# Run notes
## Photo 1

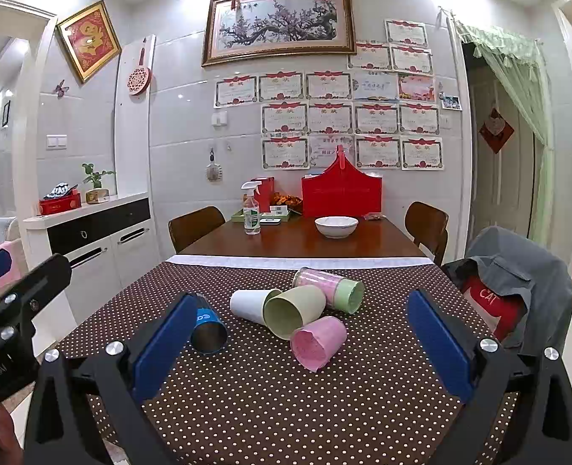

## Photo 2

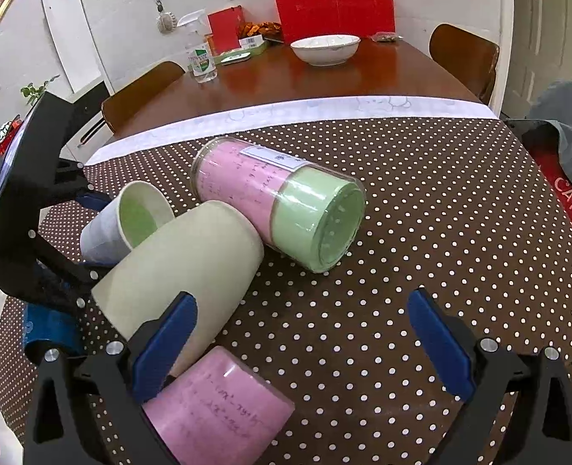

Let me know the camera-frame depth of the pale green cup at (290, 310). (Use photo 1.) 452 mm
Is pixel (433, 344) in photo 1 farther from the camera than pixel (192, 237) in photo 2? No
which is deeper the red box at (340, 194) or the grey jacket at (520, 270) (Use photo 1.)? The red box
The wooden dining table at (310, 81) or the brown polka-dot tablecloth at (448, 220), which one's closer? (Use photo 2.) The brown polka-dot tablecloth
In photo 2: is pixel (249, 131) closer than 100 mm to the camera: No
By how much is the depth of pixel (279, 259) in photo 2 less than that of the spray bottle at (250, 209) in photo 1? 852 mm
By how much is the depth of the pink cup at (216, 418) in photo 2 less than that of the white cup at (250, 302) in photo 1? 357 mm
